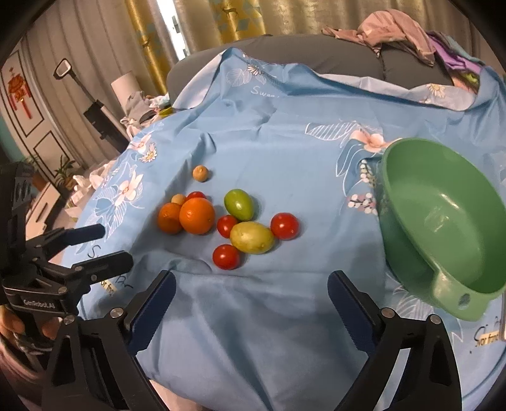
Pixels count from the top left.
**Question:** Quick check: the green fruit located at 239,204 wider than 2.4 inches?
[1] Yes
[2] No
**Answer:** 2

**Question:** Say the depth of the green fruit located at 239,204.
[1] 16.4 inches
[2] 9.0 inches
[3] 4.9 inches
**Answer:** 2

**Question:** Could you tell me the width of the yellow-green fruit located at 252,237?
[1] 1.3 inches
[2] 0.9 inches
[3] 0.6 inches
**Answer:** 1

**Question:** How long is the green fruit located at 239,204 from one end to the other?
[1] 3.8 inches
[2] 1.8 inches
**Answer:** 2

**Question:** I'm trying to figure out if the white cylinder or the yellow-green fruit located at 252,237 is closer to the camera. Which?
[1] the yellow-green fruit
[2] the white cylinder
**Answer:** 1

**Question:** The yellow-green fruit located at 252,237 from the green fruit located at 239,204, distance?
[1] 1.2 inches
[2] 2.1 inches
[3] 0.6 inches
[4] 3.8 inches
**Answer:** 2

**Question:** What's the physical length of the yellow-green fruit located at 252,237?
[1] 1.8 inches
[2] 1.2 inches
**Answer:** 1

